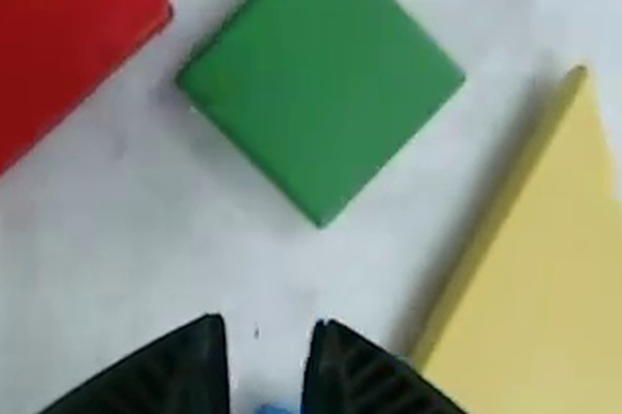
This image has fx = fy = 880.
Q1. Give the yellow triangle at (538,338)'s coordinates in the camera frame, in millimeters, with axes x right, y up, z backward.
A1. (48, -25, -160)

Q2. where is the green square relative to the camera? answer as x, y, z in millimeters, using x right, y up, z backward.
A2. (8, 21, -153)

